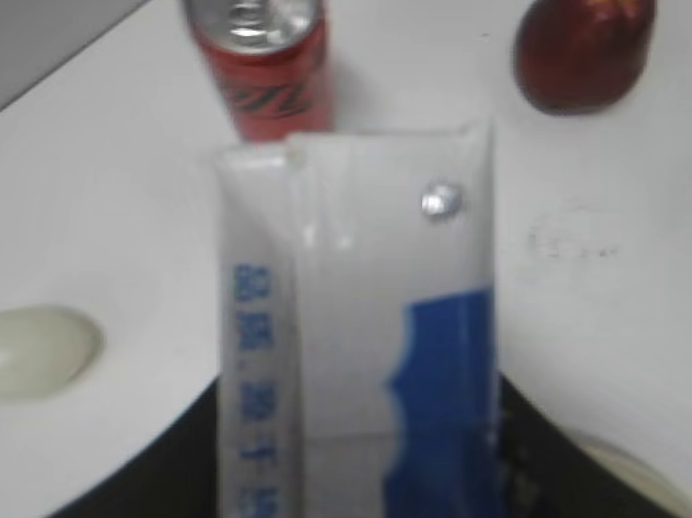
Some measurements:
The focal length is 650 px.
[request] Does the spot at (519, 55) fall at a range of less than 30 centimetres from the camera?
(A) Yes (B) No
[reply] B
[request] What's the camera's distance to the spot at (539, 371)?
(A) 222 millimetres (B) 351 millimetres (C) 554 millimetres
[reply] B
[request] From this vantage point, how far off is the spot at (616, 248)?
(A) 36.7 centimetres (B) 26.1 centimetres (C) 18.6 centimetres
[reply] A
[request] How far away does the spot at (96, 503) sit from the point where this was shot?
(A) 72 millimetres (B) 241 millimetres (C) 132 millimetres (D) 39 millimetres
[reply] A
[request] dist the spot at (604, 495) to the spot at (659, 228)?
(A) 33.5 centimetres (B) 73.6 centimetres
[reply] A
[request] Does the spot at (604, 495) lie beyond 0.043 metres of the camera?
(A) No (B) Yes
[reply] B
